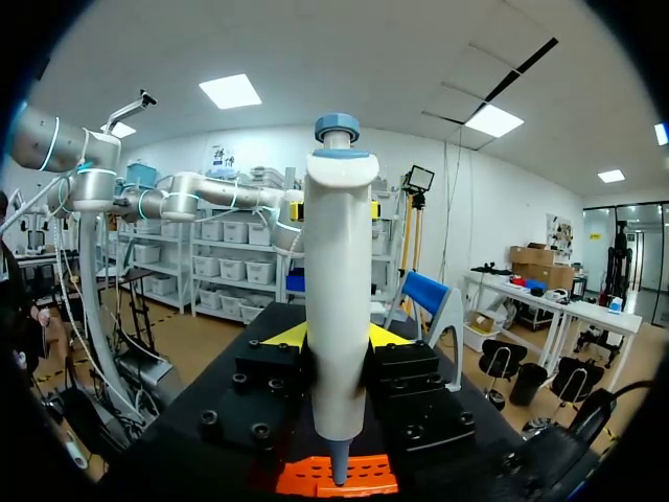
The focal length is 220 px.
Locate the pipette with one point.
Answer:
(337, 263)

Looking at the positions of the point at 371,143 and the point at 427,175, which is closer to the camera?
the point at 427,175

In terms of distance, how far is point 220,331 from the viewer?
2.011 metres

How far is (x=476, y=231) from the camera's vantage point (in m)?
2.757

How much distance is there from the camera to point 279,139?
270.5 cm

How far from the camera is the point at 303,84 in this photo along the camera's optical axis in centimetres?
180.0

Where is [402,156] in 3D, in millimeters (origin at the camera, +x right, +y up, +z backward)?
(860, 1188, -2721)

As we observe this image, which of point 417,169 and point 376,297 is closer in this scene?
point 417,169

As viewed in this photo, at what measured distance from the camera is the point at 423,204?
221.6cm

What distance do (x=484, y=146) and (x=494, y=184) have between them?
62.1 cm

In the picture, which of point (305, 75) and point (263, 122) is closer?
point (305, 75)

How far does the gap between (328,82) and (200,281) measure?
283.1 centimetres

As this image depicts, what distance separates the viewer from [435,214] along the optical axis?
8.991ft

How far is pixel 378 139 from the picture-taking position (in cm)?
271.1

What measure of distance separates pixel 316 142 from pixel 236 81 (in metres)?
1.364

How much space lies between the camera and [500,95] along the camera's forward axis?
1.356m

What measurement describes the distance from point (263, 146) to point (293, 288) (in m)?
1.944

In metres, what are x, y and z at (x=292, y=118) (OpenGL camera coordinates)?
(-0.621, 1.664, -2.534)
